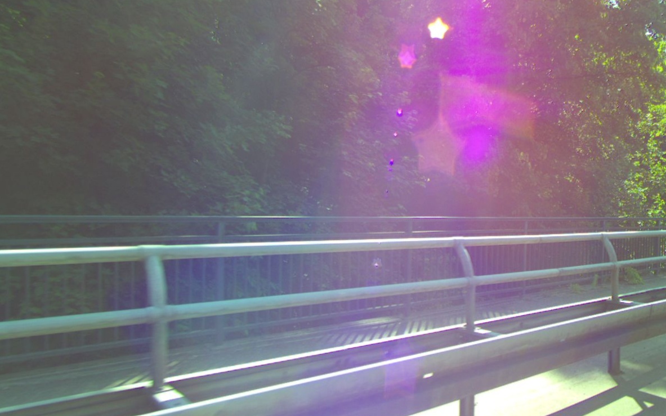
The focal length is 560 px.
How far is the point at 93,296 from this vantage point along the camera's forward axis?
7.09 metres

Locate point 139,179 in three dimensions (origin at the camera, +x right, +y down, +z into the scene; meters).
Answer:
(-2.92, -0.41, 8.83)

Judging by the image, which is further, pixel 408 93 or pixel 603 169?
pixel 603 169

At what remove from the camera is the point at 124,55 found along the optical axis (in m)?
7.22

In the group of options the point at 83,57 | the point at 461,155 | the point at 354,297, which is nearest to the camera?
the point at 83,57

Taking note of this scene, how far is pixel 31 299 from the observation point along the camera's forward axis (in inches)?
250

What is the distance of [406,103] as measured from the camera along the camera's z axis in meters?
15.2

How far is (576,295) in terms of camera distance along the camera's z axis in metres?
8.14

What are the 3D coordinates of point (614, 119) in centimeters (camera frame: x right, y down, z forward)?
(1053, -317, 2005)

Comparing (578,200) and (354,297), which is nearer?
(354,297)

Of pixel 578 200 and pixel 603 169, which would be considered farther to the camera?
pixel 578 200

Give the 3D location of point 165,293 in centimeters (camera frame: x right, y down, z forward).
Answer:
(-220, 109, 762)

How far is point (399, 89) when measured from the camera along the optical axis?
12660 mm

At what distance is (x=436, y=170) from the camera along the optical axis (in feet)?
47.8

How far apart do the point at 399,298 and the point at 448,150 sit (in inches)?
158

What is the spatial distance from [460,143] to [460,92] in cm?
158

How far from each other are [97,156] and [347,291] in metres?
6.82

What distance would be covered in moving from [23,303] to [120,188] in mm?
3997

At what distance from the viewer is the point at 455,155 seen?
14.8 meters

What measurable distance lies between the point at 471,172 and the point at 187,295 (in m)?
9.13

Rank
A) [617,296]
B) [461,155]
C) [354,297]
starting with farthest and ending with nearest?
[461,155] → [354,297] → [617,296]

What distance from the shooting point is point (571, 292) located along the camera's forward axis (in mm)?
8346

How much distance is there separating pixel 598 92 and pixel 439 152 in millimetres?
7649
